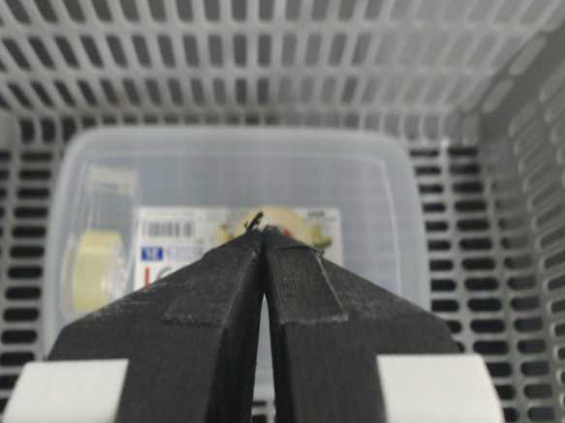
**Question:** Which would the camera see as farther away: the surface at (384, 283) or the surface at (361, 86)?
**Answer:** The surface at (361, 86)

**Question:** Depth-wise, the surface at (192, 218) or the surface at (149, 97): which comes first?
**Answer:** The surface at (192, 218)

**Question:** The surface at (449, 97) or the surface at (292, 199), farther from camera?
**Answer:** The surface at (449, 97)

